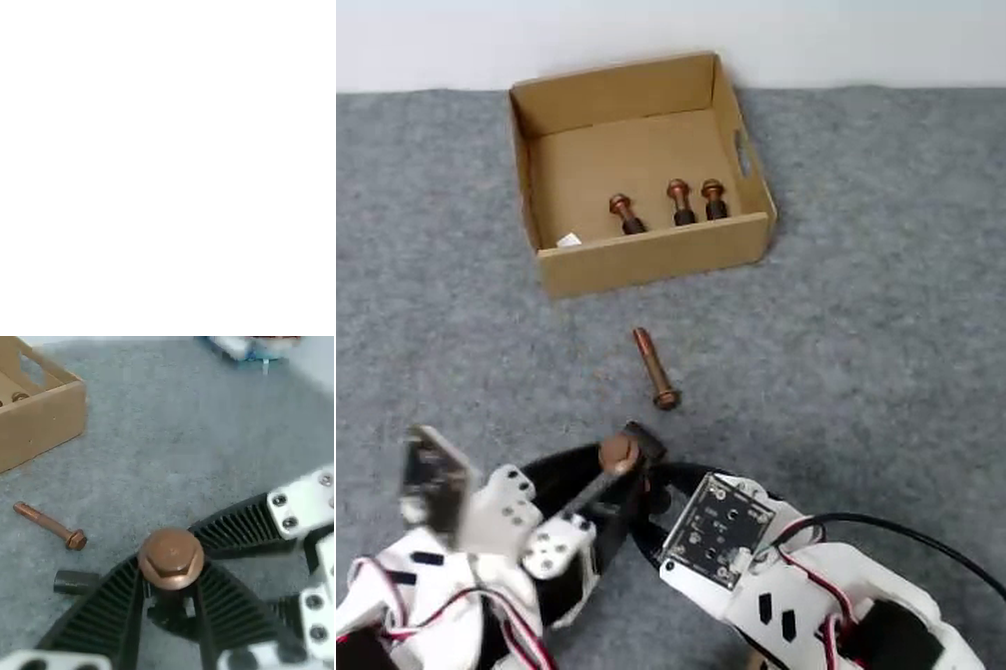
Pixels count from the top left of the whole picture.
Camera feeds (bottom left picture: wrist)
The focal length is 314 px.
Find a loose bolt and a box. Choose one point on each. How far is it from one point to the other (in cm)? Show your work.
Loose bolt: pixel (45, 525), depth ≈ 28.0 cm
Box: pixel (28, 413), depth ≈ 29.2 cm
Offset across the image ≈ 10.4 cm
Depth offset = 29.2 − 28.0 = 1.2 cm
Straight-line distance = √(offset across the image² + depth offset²) = √(10.4² + 1.2²) = 10.5 cm
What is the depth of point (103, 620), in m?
0.09
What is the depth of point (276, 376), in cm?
65.0
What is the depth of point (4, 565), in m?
0.25
